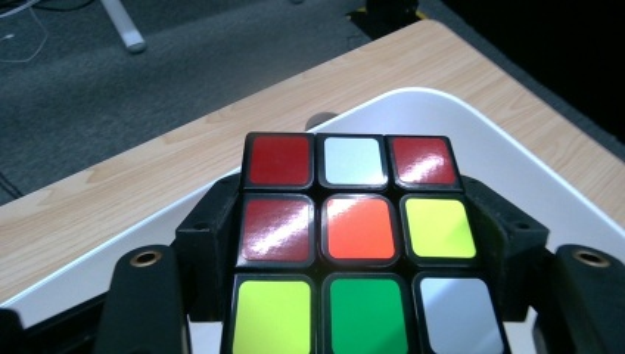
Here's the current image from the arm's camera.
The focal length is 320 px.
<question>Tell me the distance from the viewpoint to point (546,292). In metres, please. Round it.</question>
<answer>0.07 m.</answer>
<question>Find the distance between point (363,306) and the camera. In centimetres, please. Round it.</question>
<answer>7 cm.</answer>
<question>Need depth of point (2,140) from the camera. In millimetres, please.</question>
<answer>1031 mm.</answer>
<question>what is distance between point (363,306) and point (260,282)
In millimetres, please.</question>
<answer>23 mm.</answer>
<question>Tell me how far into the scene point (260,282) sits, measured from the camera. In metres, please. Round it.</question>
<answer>0.07 m.</answer>
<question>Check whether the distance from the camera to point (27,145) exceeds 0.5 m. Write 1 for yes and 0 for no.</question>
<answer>1</answer>
